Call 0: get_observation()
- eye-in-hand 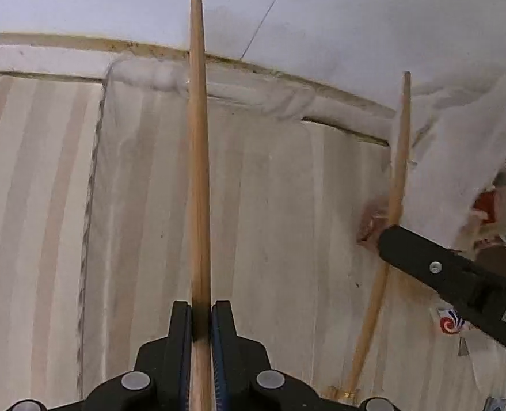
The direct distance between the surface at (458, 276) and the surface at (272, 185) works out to 8.4 in.
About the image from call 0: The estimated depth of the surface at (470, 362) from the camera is 15.1 in.
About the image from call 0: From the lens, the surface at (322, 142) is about 13.8 in away.
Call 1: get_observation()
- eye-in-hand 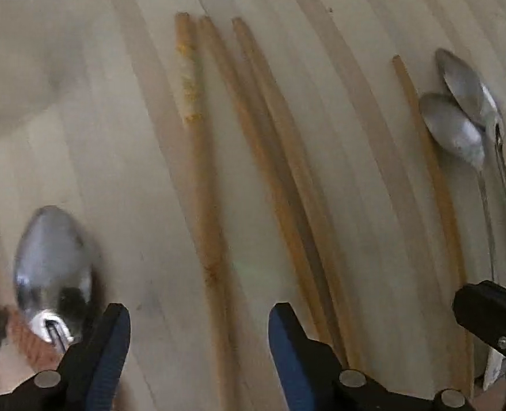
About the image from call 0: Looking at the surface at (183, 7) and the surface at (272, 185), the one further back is the surface at (272, 185).
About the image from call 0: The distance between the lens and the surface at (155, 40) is 10.3 in.
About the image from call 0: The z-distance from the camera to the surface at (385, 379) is 12.9 in.
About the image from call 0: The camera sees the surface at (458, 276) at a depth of 4.9 in.
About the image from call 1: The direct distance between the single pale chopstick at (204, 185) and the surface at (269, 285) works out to 1.8 in.
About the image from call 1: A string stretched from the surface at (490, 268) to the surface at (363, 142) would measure 3.7 in.
